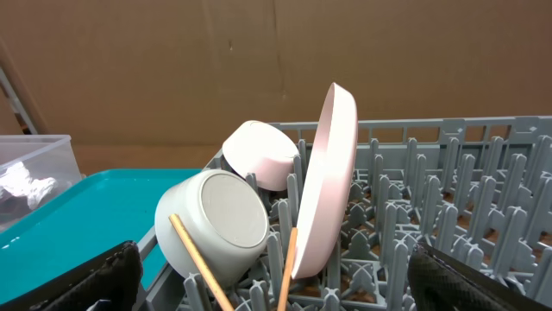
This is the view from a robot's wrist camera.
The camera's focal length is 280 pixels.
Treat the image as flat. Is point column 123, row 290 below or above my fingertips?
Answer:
In the image, point column 123, row 290 is below the fingertips.
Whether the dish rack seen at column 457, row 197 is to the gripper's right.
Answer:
Yep
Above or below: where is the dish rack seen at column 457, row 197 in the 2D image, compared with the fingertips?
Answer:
In the 2D image, the dish rack seen at column 457, row 197 is above the fingertips.
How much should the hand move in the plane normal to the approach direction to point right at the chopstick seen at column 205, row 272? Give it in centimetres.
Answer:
To line the gripper up with the chopstick seen at column 205, row 272 in its own frame, it should move 5.2 cm left and 10.0 cm down.
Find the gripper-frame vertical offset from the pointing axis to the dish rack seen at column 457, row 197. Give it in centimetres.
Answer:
For the arm to point straight at the dish rack seen at column 457, row 197, its up/down shift in the gripper's own frame is 13.5 cm down.
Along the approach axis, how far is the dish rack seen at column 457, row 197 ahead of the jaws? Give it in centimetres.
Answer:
Still 24.4 cm.
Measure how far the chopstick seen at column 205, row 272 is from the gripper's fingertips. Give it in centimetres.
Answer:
The fingertips are 14.1 cm from the chopstick seen at column 205, row 272.
